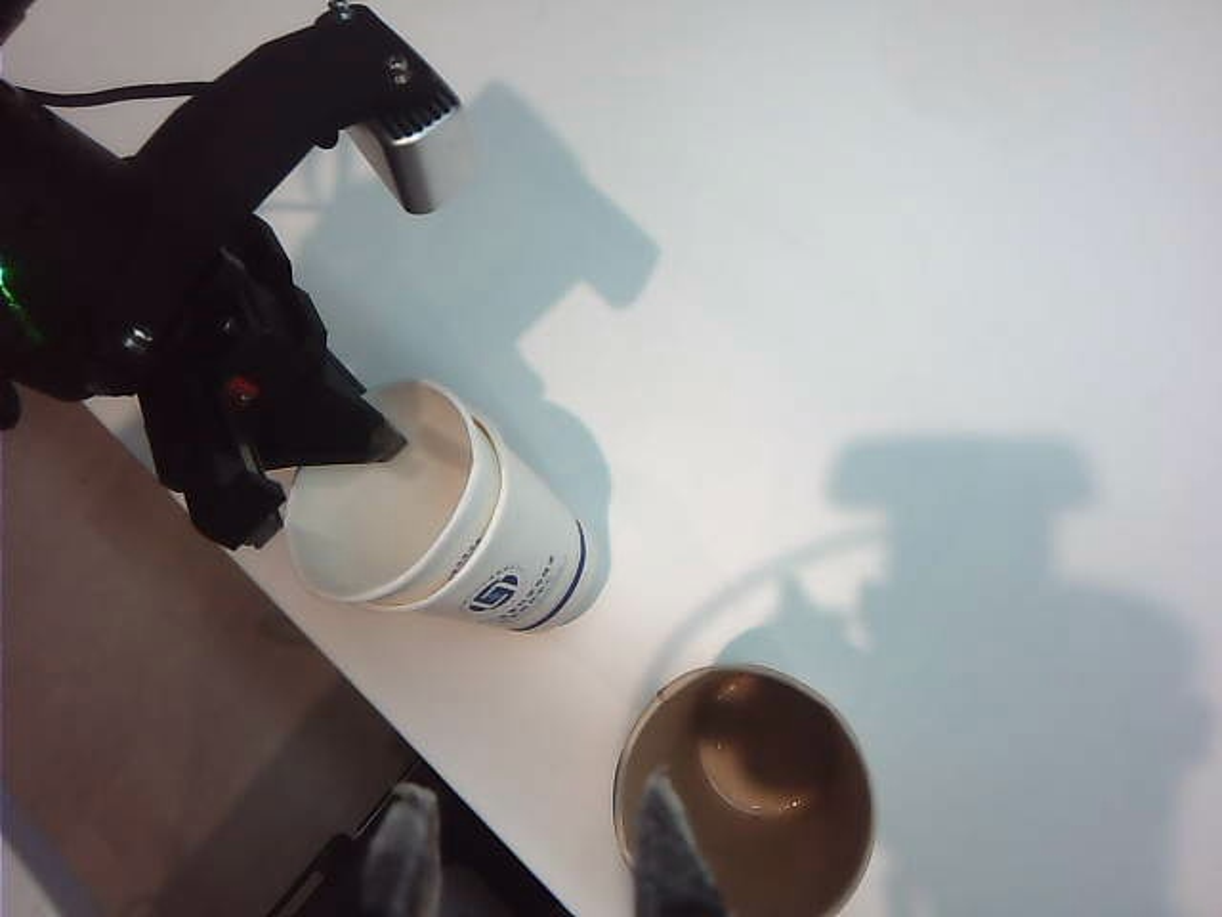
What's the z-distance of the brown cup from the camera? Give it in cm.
33 cm.

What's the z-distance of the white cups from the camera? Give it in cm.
26 cm.

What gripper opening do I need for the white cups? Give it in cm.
6 cm.

